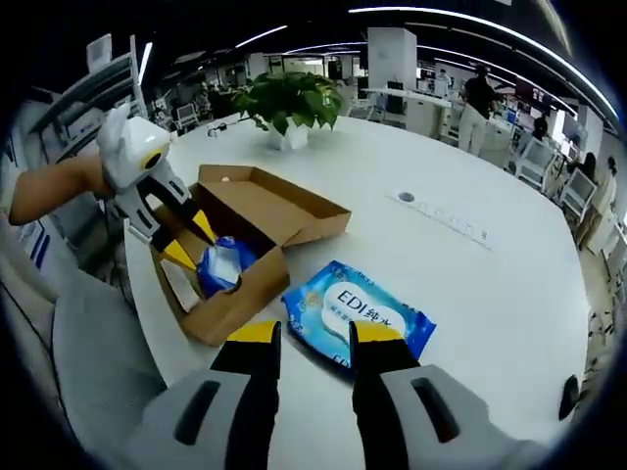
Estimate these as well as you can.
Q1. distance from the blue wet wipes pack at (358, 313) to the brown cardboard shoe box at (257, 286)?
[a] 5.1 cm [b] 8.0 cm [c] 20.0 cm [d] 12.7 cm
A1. [d]

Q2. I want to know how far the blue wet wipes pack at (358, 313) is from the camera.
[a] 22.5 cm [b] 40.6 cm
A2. [a]

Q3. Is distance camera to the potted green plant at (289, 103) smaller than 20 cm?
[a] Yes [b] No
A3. [b]

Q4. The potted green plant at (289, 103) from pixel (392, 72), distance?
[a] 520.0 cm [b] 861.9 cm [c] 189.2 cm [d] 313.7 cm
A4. [a]

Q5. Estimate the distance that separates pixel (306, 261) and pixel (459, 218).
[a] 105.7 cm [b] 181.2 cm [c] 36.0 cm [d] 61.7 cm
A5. [c]

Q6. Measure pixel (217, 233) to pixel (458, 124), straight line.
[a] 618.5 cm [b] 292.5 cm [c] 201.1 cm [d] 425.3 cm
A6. [b]

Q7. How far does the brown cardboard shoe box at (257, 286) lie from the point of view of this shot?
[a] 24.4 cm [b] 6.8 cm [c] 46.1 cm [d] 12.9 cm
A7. [a]

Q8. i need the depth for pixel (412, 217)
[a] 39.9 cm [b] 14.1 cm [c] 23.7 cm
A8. [a]

